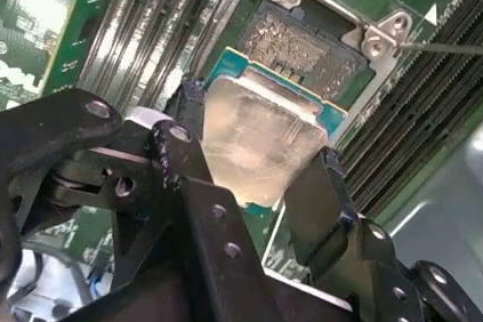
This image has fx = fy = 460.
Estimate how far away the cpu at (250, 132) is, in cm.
15.5
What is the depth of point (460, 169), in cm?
20.9
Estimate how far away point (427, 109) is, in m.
0.200
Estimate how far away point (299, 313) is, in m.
0.083
